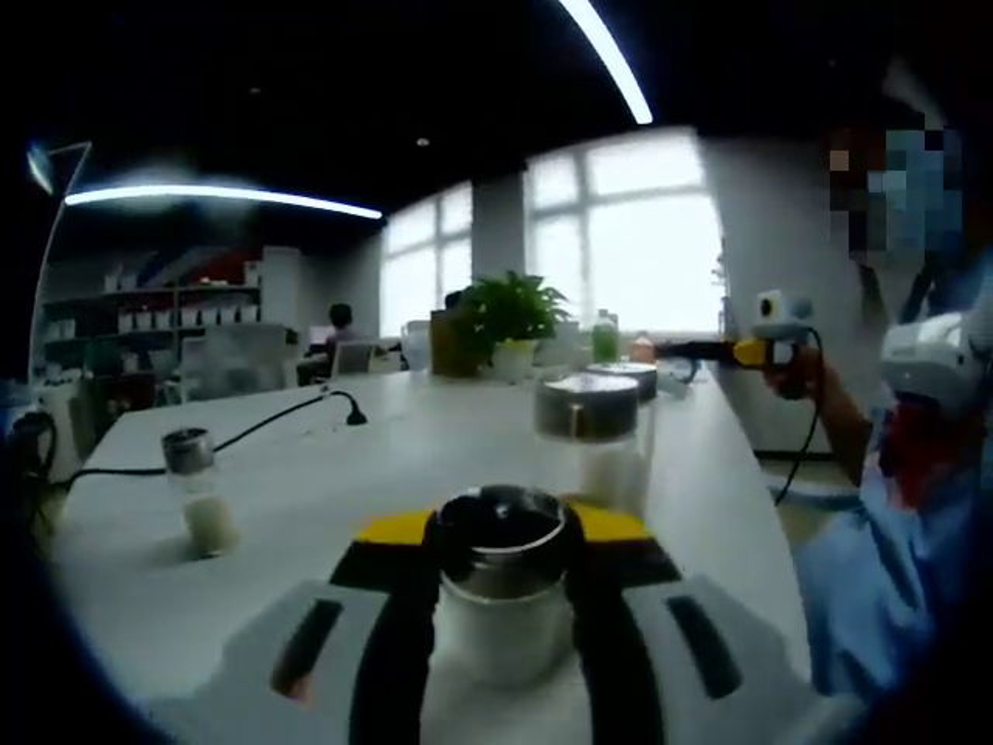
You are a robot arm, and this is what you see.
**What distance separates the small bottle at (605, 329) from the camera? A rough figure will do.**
82 centimeters

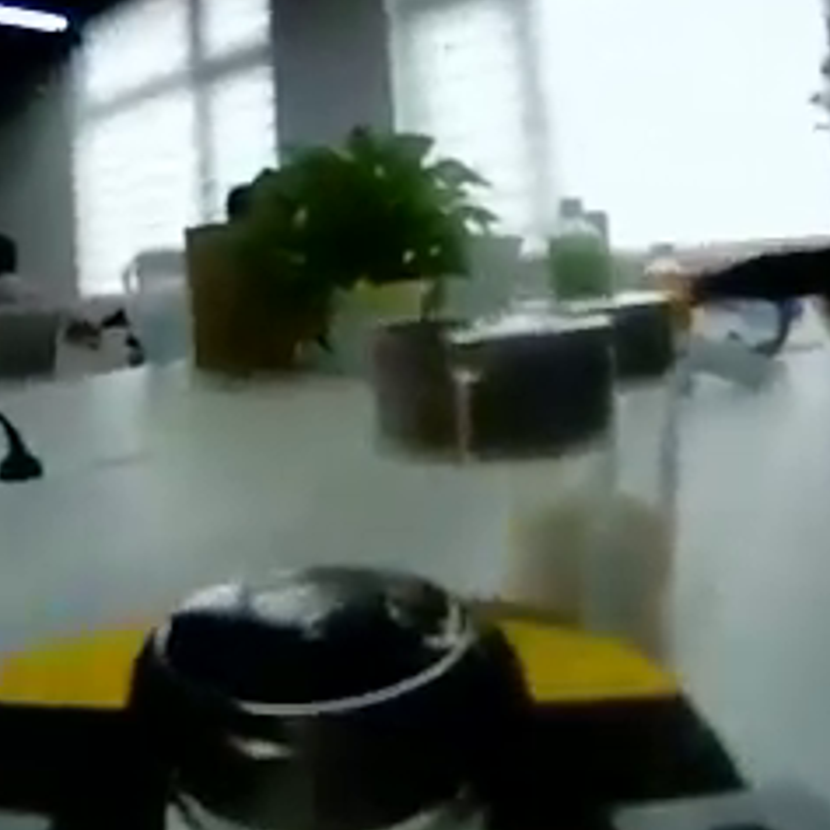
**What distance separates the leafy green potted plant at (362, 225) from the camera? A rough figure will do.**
105 centimeters

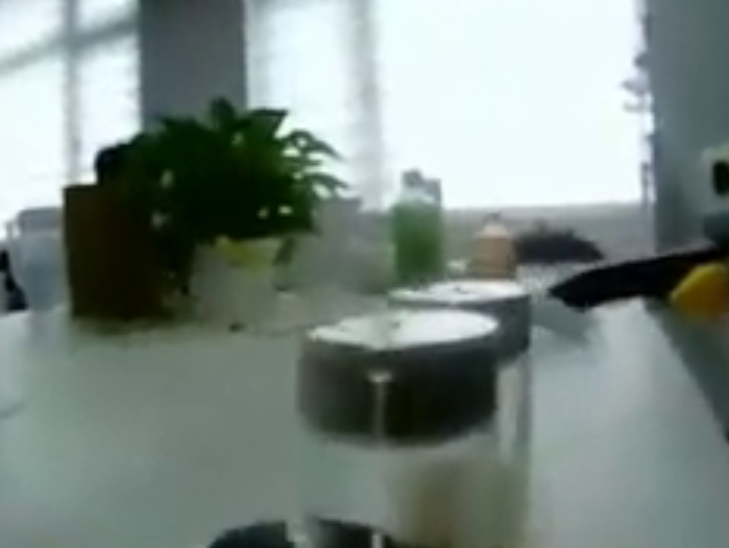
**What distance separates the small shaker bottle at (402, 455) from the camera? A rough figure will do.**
15 centimeters

